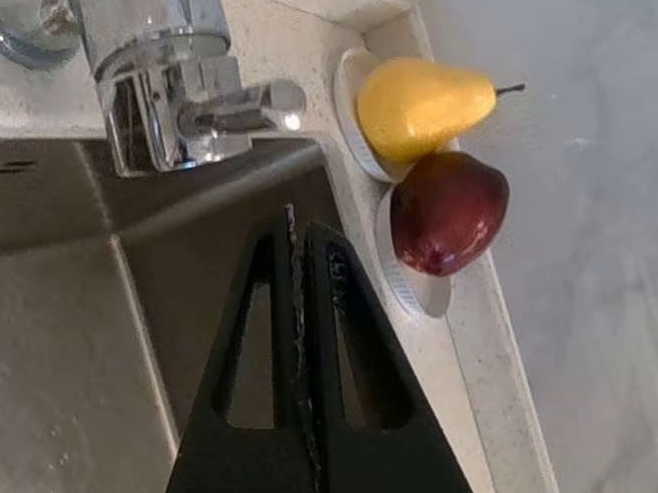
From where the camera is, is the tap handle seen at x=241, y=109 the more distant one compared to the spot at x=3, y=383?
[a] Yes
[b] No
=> b
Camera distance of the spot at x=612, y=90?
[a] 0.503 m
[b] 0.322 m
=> a
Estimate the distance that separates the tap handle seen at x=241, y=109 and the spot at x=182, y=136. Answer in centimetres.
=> 2.1 cm
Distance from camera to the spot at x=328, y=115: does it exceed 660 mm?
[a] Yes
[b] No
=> b
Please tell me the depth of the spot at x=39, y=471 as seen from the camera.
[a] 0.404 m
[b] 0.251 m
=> a
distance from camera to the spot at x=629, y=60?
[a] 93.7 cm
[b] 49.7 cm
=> b
